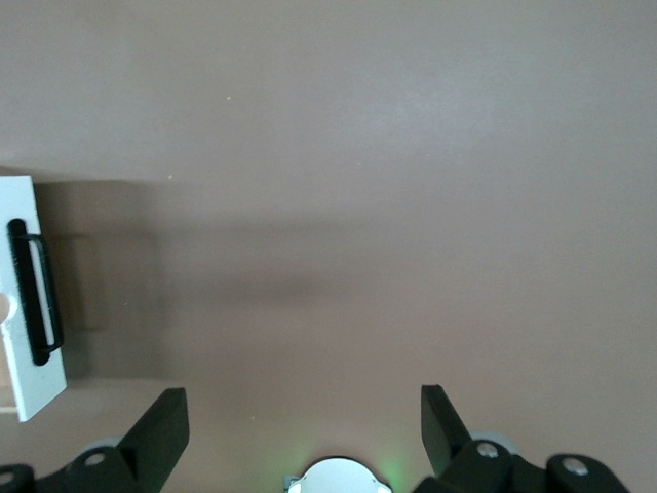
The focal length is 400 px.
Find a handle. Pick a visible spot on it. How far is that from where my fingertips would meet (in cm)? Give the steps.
Where the fingertips would meet: at (304, 392), depth ≈ 16.4 cm
Handle: at (18, 238), depth ≈ 50.6 cm
Ahead = object depth - fingertip depth = 50.6 - 16.4 = 34.2 cm
Right of the fingertips ≈ -39.0 cm
Down from the fingertips ≈ -7.2 cm
Total distance = √(ahead² + right² + down²) = √(34.2² + (-39.0)² + (-7.2)²) = 52.4 cm
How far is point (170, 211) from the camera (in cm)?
64.1
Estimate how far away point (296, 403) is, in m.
0.70
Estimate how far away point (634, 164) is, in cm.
57.2
